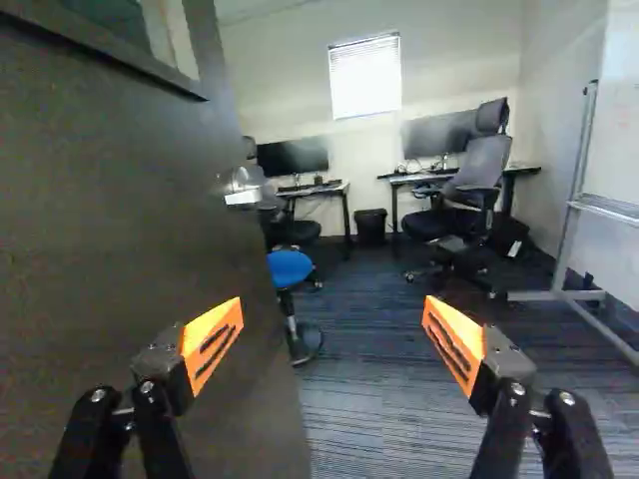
**How long is the monitor at pixel 305,155 please? (Unit: m) Just the number.**
0.81

**Which has more distance from the camera: the black bin or the blue stool seat at pixel 292,266?**
black bin

